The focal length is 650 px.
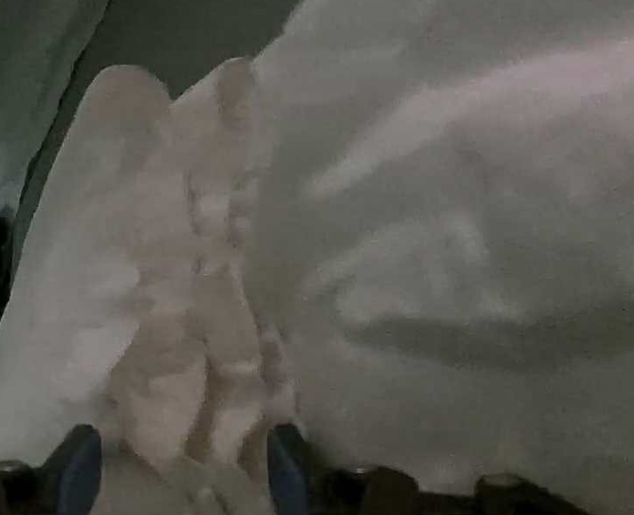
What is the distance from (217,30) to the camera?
0.992 feet

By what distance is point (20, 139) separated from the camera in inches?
24.01

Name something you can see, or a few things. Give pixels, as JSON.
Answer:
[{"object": "white cotton garment", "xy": [569, 128]}]

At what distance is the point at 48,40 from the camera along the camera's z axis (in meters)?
0.518

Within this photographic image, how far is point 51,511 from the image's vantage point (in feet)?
0.276

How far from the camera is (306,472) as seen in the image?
102 mm
